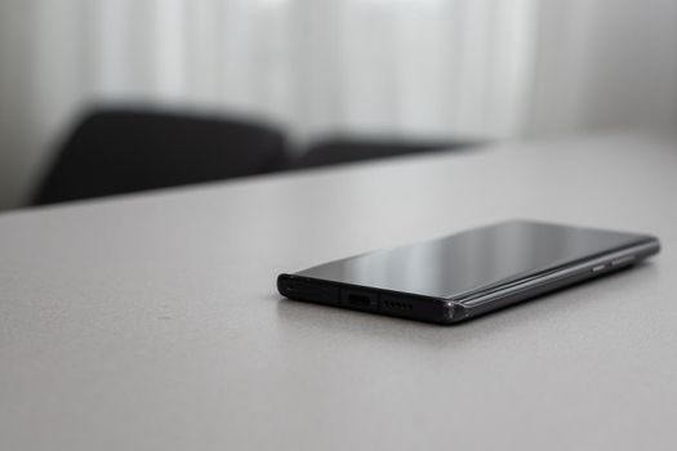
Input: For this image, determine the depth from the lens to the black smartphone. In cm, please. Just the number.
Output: 64.1
